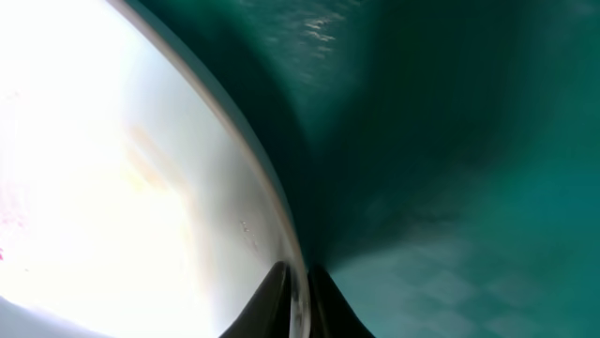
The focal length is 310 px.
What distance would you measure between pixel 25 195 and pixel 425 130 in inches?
5.38

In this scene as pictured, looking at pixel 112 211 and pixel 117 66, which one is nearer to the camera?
pixel 117 66

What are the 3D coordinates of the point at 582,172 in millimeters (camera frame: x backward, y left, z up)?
(-70, -66, -1)

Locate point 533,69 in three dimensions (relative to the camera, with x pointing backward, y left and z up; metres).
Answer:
(-0.062, -0.049, 0.020)

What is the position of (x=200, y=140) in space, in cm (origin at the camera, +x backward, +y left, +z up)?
(-8.5, 2.7, 0.8)

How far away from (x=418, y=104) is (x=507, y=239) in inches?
1.83

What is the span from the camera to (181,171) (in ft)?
0.30

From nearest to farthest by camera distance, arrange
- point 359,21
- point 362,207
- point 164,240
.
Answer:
point 359,21
point 362,207
point 164,240

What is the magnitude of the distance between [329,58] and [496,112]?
0.128 feet

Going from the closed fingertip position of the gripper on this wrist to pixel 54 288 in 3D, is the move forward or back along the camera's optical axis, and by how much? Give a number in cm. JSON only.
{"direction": "forward", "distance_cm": 3.7}

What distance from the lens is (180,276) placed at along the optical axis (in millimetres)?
112

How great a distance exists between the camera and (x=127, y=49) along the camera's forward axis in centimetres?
7.7

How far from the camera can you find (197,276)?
0.362ft

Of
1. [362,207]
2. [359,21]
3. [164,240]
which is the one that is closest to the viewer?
[359,21]

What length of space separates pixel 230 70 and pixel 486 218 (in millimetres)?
76

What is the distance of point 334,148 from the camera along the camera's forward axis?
0.260 feet

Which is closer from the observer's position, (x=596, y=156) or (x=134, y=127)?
(x=596, y=156)

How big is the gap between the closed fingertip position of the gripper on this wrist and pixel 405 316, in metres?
0.04

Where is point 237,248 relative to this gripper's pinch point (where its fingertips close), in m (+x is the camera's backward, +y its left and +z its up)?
(-0.006, 0.020, 0.008)

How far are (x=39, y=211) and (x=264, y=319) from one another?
0.344 feet

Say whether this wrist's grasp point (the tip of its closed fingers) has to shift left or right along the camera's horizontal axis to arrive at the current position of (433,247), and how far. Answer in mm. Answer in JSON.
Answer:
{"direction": "right", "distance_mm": 40}

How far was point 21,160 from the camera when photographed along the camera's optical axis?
103mm

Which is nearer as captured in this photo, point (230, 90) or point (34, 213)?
point (230, 90)

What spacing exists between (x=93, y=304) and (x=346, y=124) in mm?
135

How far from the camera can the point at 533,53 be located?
0.199 feet

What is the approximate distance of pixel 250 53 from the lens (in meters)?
0.07

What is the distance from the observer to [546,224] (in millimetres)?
78
